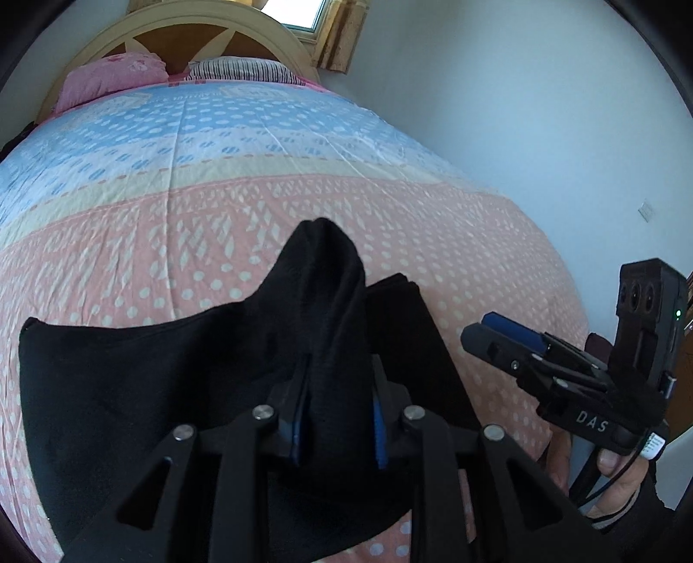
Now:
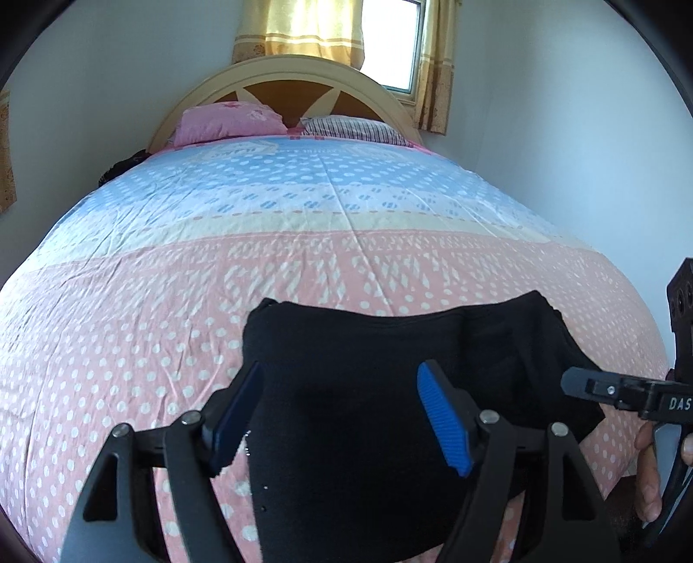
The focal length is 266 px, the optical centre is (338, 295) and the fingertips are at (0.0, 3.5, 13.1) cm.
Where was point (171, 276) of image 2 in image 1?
[3, 288]
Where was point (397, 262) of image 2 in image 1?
[204, 225]
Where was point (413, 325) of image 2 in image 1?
[144, 341]
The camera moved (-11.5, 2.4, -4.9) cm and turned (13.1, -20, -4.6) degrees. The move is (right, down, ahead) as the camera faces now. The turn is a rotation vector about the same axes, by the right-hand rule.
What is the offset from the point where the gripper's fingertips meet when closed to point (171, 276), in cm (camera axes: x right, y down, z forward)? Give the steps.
Same point in image 1: (3, 288)
Lens distortion: too large to triangulate
Depth ≈ 26.8 cm
Right of the camera ≈ -19.6 cm
Down from the camera ≈ -2.2 cm
From the fingertips = (right, down, depth) - fingertips = (-19.6, -2.2, 26.8) - (0.0, 3.5, 13.1) = (-19.6, -5.7, 13.7) cm
Is that point where the fingertips would close? no
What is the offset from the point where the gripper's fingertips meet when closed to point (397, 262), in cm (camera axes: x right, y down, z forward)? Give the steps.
Same point in image 1: (204, 225)
Lens distortion: too large to triangulate
Depth ≈ 32.9 cm
Right of the camera ≈ 7.6 cm
Down from the camera ≈ -4.1 cm
From the fingertips = (right, down, depth) - fingertips = (7.6, -4.1, 32.9) - (0.0, 3.5, 13.1) = (7.6, -7.6, 19.8) cm
Is that point where the fingertips would close? no
